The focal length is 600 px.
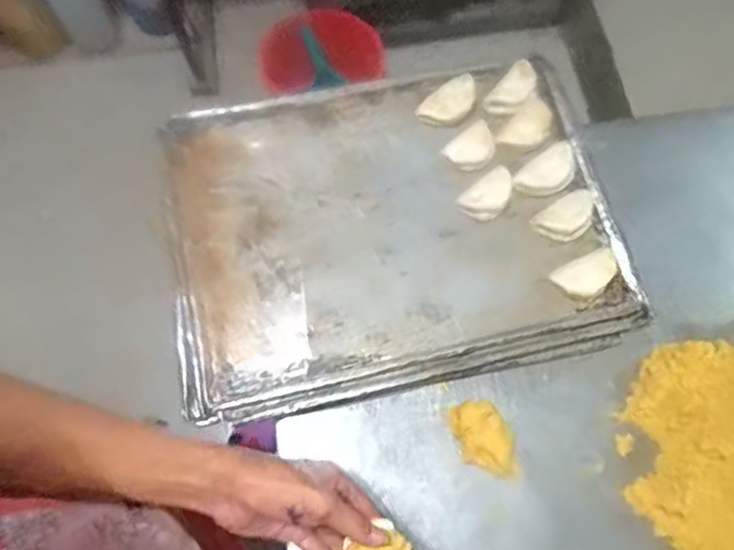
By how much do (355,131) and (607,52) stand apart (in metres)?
1.39

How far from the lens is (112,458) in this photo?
419 mm

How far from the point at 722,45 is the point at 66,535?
6.869 feet

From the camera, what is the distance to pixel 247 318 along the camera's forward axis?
1.999 ft

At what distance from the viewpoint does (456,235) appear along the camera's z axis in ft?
2.15

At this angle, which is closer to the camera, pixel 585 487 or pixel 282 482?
pixel 282 482

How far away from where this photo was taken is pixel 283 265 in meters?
0.63

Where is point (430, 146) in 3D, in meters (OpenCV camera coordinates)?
(0.073, -0.148, 0.681)

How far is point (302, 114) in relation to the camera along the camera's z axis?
2.228 feet

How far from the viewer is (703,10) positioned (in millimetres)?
1845

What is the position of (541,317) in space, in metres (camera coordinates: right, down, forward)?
(0.180, 0.043, 0.617)

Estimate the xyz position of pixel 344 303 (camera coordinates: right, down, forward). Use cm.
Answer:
(-2.3, 2.8, 61.9)

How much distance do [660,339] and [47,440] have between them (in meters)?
0.58

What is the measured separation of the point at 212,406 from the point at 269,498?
14.5 centimetres

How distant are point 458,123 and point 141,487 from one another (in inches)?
19.06

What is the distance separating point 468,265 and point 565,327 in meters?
0.12

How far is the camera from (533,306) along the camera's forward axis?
2.026ft

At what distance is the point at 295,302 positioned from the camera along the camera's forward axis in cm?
62.0

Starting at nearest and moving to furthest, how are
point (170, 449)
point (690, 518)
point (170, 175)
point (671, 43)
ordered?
1. point (170, 449)
2. point (690, 518)
3. point (170, 175)
4. point (671, 43)

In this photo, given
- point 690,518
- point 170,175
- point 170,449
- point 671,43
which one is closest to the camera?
point 170,449

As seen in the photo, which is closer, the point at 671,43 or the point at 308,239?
the point at 308,239

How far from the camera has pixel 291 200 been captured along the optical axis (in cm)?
65.4
